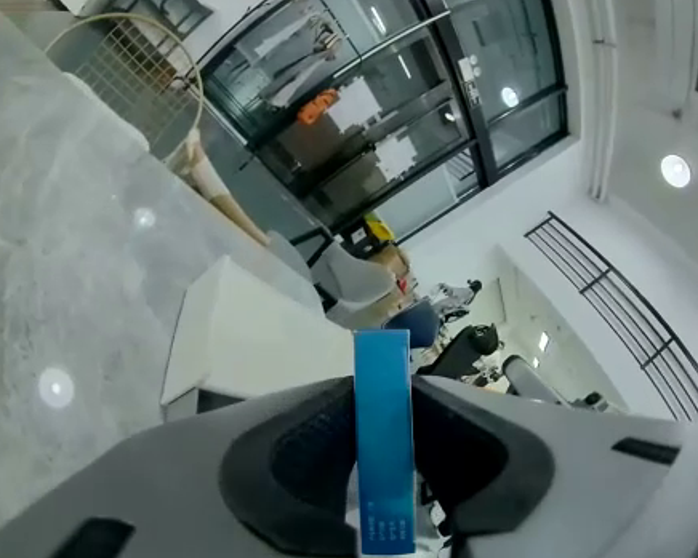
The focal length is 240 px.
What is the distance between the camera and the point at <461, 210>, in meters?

3.42 metres.

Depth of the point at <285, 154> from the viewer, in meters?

2.60 metres.

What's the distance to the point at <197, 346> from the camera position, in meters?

0.21 metres.

